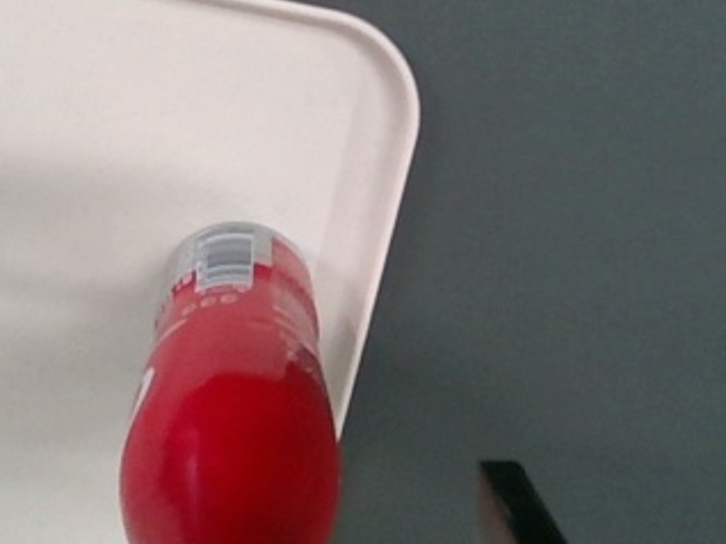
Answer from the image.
Based on this photo, what's the distance between the surface at (416, 76) and the surface at (642, 40)? In mm, please.
67 mm.

Depth-wise, the surface at (359, 44) or the surface at (633, 540): which comes first?
The surface at (359, 44).

Tell me the distance between the surface at (119, 33) and the surface at (633, 540). In mm, please.
244 mm.

Say the depth of the surface at (158, 286). In mm, please.
270 mm.

Judge whether the surface at (478, 110) lies more than 500 mm away from the camera. Answer yes or no.
No.

How far back from the lens is the surface at (119, 33)? In mm, please.
239 mm.

depth of the surface at (416, 76)
In mm, please.
258 mm.

